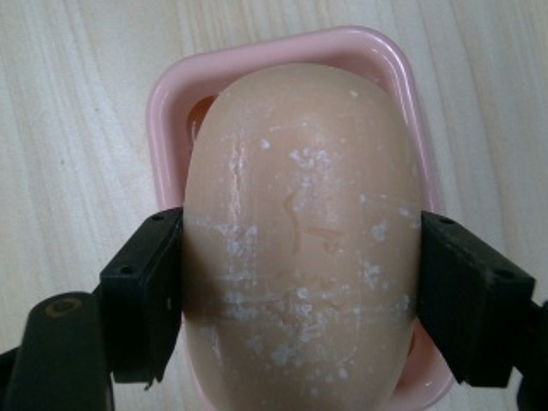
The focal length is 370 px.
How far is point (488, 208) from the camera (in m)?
0.145
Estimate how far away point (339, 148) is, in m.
0.070
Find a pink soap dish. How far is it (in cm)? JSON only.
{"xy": [355, 48], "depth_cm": 11.5}
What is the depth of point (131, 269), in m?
0.067
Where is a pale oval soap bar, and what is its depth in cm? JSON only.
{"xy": [303, 192], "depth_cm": 6.9}
